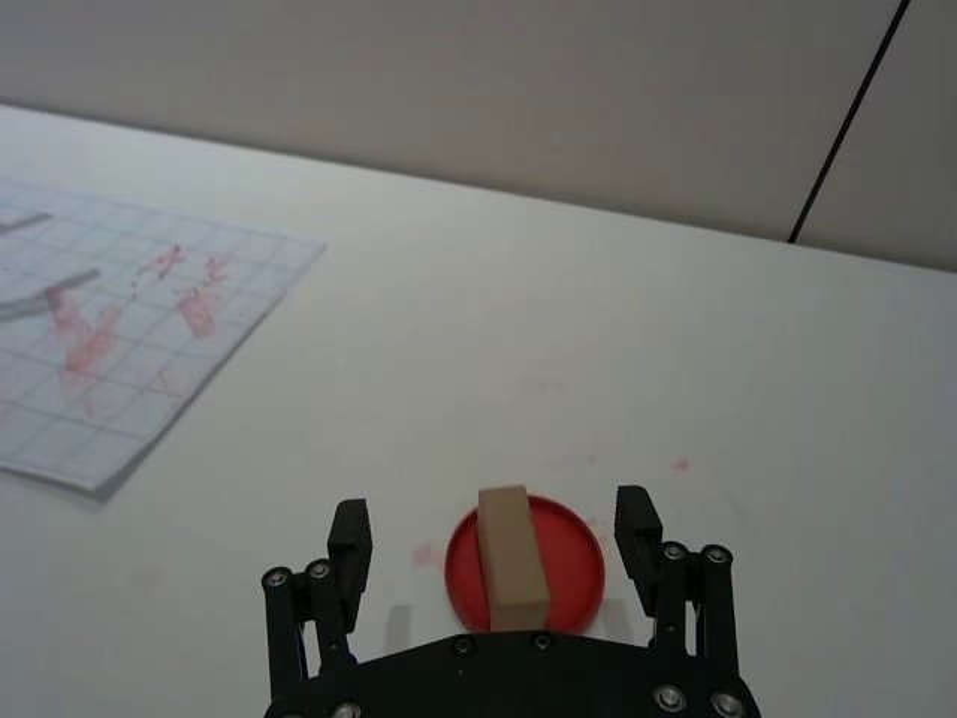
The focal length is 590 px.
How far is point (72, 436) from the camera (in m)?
0.283
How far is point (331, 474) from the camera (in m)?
0.274
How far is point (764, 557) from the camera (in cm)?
25.7
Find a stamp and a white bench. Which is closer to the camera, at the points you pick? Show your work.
Stamp: pixel (509, 563), depth ≈ 20.5 cm
White bench: pixel (449, 299), depth ≈ 36.1 cm
Comparison: 20.5 < 36.1
Closer: stamp
